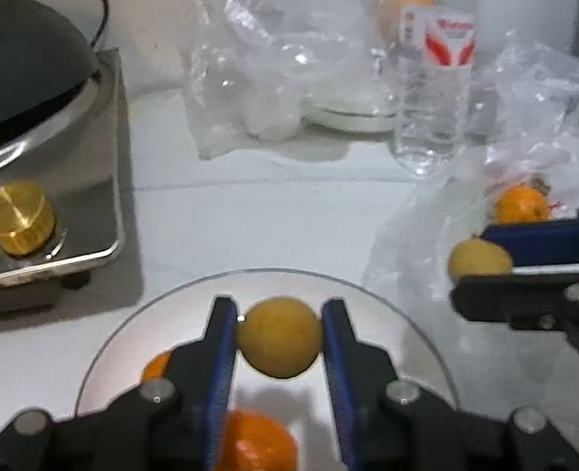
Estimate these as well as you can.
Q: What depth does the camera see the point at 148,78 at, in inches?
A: Approximately 22.4 inches.
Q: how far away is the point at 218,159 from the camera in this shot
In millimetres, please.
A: Approximately 411 millimetres.
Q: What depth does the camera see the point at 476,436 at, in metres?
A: Approximately 0.070 metres.
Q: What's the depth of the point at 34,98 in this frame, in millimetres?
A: Approximately 298 millimetres.
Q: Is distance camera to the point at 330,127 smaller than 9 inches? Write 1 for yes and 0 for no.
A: 0
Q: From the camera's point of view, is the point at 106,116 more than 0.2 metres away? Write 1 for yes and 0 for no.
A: 1
